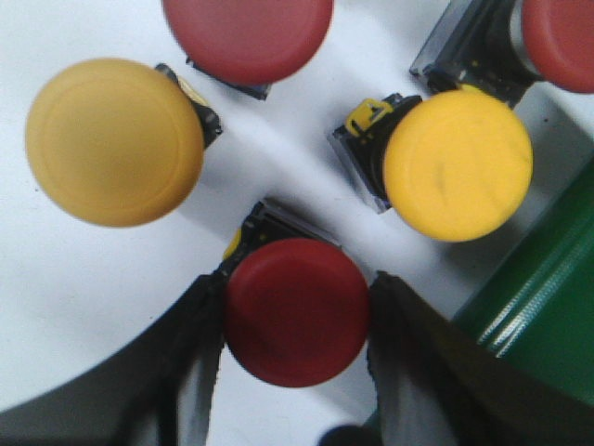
need width of the red button at (294,310)
Report lengths in centimeters.
Answer:
3.8 cm
